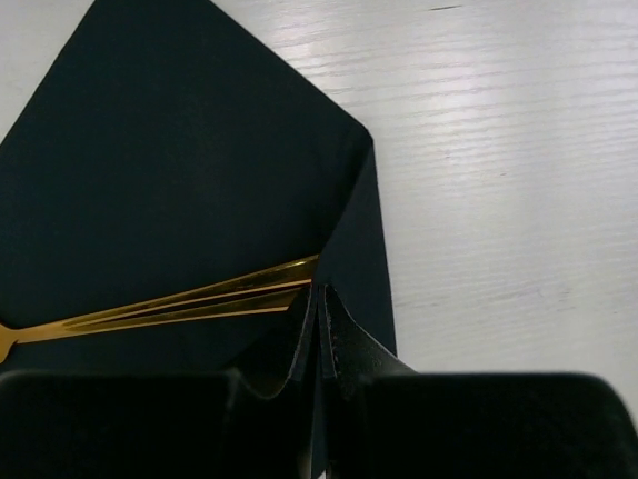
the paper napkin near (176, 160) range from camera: 18 centimeters
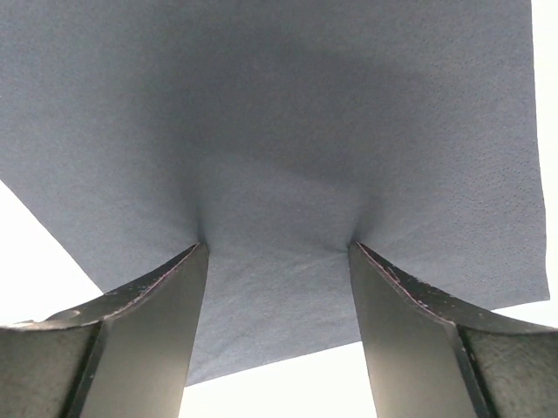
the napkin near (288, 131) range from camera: 12 centimeters
